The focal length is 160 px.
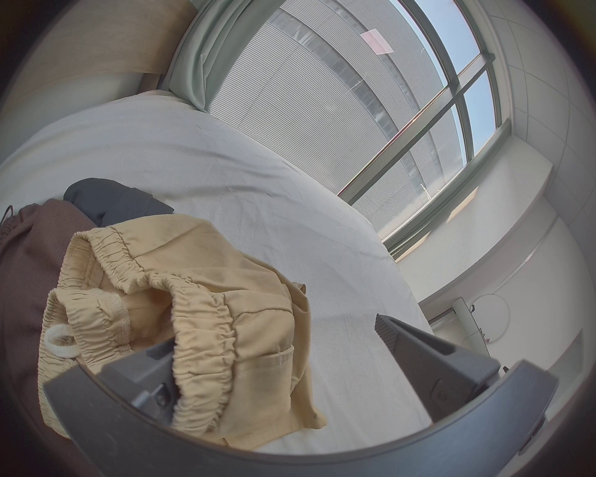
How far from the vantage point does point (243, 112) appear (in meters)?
0.80

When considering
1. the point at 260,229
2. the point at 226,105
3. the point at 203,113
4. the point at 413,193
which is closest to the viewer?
the point at 260,229

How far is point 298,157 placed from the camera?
1132 mm

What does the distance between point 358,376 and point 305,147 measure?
1267 mm

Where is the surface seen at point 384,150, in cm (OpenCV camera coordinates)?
(76.5, -78.0, 120.8)

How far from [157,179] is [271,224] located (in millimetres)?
262

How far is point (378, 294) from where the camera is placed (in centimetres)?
54.5

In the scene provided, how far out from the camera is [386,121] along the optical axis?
3.379ft

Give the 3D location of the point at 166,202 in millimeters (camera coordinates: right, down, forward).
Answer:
(-216, -61, 218)

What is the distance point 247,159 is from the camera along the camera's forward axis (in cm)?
55.9

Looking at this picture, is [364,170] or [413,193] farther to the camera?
[413,193]

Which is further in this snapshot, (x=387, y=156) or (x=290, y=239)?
(x=387, y=156)

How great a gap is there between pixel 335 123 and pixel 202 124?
899mm

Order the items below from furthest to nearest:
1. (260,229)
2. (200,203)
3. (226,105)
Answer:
(226,105)
(260,229)
(200,203)

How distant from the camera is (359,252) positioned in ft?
2.31

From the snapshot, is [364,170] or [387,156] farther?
[364,170]

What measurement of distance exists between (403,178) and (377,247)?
0.86 m

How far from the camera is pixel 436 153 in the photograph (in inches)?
47.23

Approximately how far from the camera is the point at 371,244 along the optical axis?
0.99 m

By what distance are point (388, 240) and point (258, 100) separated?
6.511ft

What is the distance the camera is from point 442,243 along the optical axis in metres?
1.52

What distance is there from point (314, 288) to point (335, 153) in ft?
3.87

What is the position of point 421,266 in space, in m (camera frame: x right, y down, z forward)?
(1.527, 0.339, 1.663)
